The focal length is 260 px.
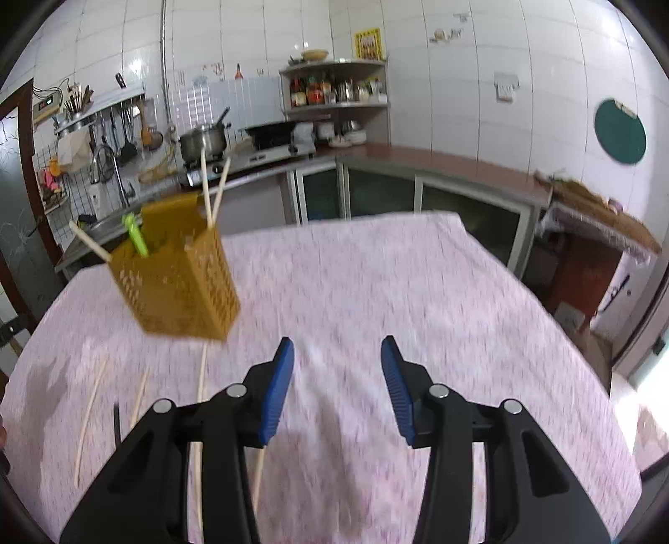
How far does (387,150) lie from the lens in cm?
142.8

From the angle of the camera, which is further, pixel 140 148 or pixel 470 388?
pixel 140 148

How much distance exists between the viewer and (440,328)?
292mm

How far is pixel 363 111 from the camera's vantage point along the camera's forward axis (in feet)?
5.492

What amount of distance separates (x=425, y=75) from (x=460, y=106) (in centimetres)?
31.3

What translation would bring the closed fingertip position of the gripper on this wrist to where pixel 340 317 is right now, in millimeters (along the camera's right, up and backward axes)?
(6, -17, -195)

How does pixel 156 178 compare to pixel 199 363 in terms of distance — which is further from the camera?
pixel 156 178

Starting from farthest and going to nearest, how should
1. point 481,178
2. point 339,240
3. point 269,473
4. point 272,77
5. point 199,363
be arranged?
point 272,77 → point 481,178 → point 339,240 → point 199,363 → point 269,473

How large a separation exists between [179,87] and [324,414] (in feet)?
5.774

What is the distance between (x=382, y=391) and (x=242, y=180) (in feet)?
3.555

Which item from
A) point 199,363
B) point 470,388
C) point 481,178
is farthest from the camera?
point 481,178

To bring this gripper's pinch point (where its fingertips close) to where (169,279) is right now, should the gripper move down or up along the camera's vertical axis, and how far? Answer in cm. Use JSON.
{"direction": "up", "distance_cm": 3.2}

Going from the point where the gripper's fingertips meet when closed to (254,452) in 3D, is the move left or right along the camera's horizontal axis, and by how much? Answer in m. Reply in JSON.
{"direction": "left", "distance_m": 0.075}

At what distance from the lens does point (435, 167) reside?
1.012 m

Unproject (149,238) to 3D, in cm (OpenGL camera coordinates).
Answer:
(-27.0, 5.3, -30.0)

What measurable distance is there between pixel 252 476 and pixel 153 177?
1587mm

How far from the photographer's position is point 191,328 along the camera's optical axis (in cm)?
28.6

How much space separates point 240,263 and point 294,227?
0.512 feet

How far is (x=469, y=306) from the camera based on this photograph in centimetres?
31.6

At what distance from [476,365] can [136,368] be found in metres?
0.426

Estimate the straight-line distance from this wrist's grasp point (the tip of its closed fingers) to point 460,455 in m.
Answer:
0.088

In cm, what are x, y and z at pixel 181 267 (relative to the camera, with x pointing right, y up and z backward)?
(-16.1, 0.8, -23.6)

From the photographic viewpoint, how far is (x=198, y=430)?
0.203ft

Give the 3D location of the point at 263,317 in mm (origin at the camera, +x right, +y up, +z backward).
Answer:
(-96, -57, -332)

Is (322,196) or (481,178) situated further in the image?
(322,196)

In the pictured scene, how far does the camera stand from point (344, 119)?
1.763 m

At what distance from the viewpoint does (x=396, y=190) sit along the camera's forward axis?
1.219 metres
